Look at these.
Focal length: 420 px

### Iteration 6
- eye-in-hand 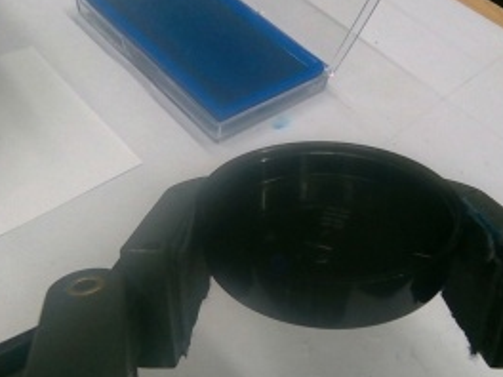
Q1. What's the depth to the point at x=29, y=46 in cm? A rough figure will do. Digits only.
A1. 24

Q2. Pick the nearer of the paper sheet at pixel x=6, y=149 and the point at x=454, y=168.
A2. paper sheet at pixel x=6, y=149

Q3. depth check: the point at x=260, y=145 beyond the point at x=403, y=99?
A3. no


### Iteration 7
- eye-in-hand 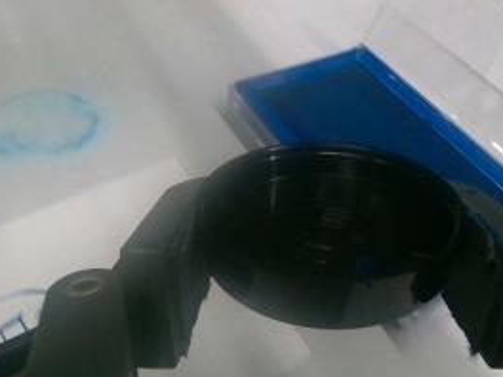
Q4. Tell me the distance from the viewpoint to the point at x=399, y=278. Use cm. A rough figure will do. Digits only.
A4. 7

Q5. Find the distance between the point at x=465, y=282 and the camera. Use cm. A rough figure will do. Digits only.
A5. 8


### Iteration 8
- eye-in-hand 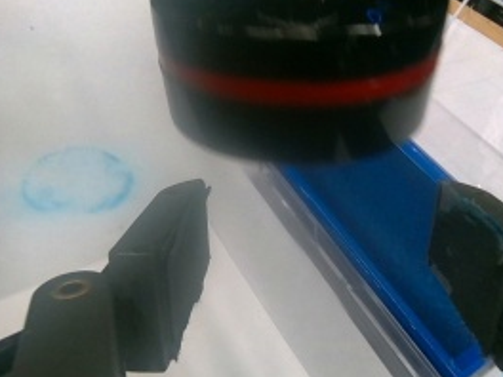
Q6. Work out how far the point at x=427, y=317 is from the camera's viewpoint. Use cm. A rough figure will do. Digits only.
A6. 16

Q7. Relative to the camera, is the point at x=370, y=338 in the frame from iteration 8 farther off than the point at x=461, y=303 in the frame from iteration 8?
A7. yes

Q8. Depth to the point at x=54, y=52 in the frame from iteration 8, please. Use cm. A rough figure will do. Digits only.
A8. 28

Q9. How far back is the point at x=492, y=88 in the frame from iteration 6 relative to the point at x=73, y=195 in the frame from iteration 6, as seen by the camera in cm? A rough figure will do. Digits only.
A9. 11

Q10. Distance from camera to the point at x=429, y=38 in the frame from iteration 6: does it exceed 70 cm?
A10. no

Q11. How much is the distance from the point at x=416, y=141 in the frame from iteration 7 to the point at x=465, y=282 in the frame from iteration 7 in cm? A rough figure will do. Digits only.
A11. 12

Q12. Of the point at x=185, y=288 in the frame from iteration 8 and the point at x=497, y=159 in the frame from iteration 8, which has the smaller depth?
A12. point at x=185, y=288 in the frame from iteration 8

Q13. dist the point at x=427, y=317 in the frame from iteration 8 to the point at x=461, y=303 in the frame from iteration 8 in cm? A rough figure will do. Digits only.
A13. 8

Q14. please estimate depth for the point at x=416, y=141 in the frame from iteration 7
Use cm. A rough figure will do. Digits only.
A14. 19

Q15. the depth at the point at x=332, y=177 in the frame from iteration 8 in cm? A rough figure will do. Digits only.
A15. 20

